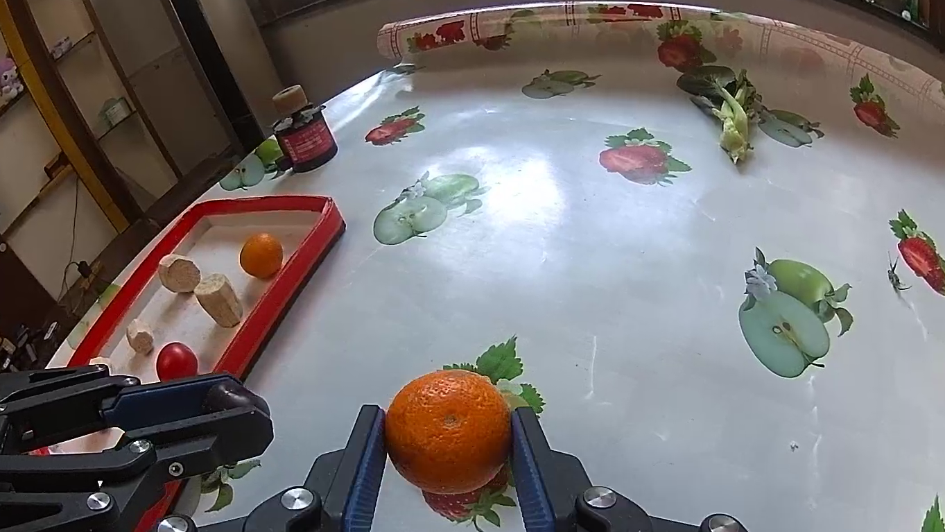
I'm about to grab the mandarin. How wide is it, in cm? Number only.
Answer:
3.4
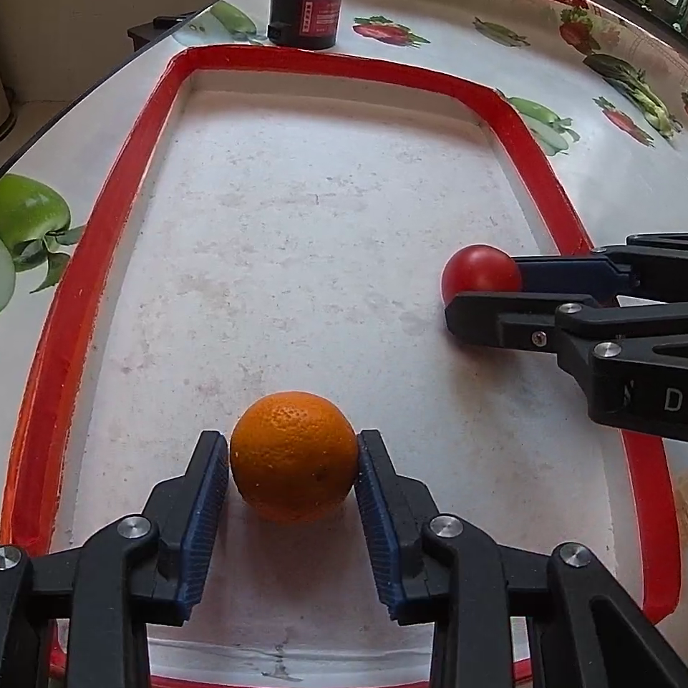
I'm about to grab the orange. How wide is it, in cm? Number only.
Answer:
3.3
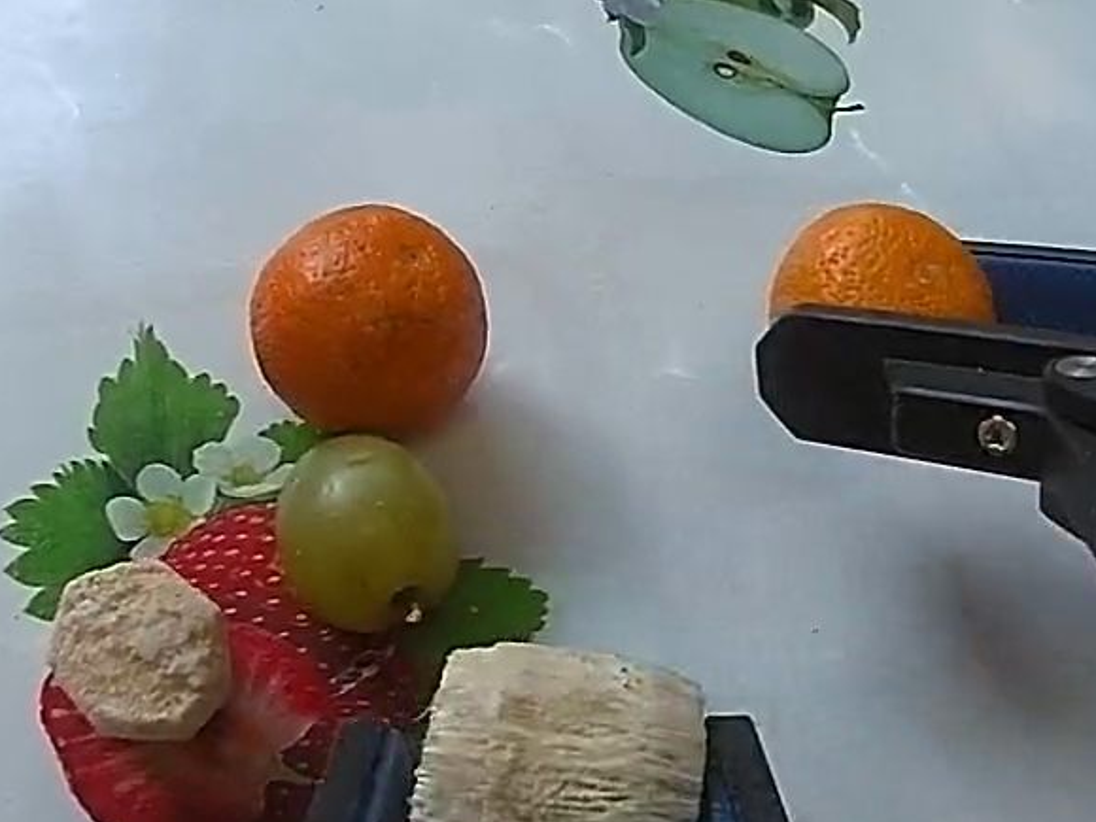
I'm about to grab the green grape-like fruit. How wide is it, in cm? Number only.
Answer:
2.5
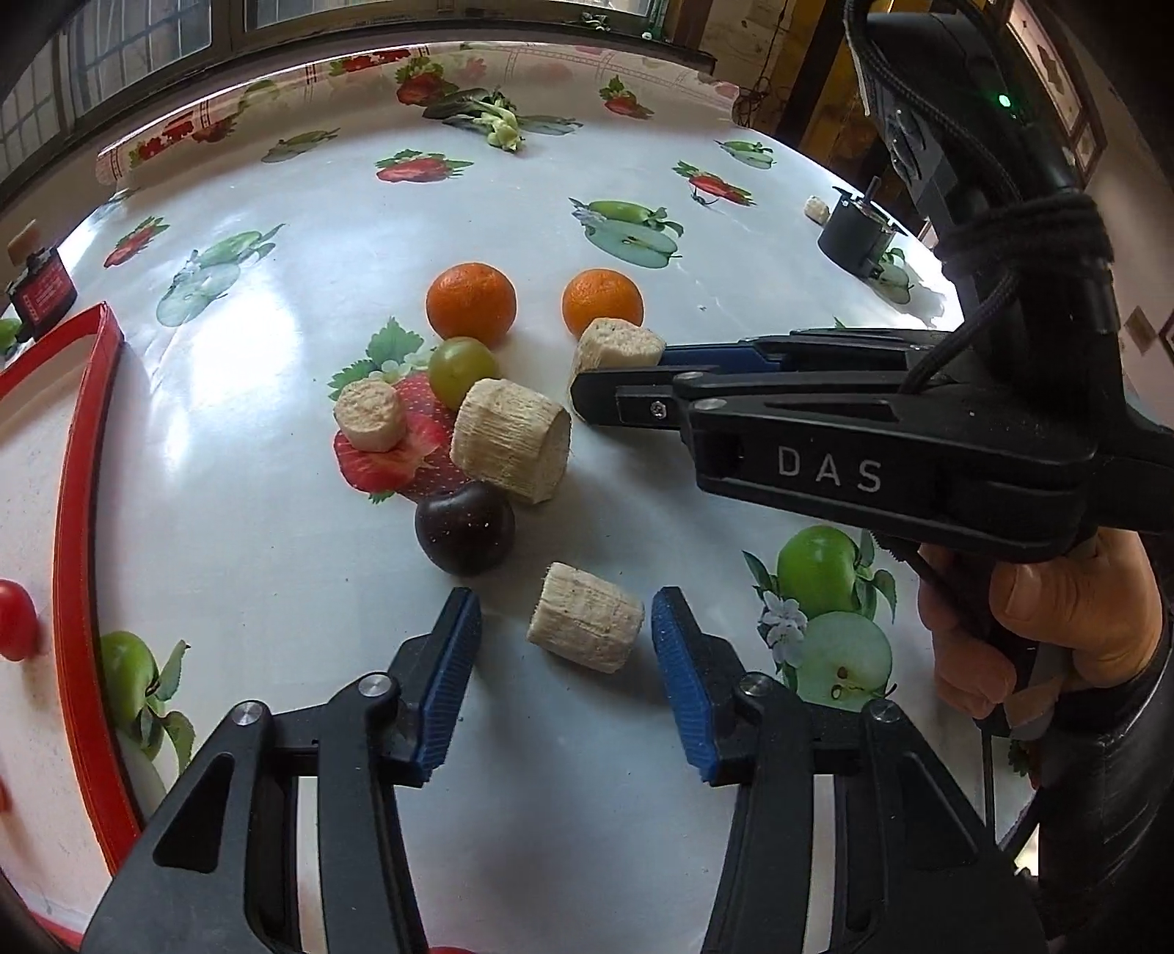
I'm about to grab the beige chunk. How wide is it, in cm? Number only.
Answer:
2.7
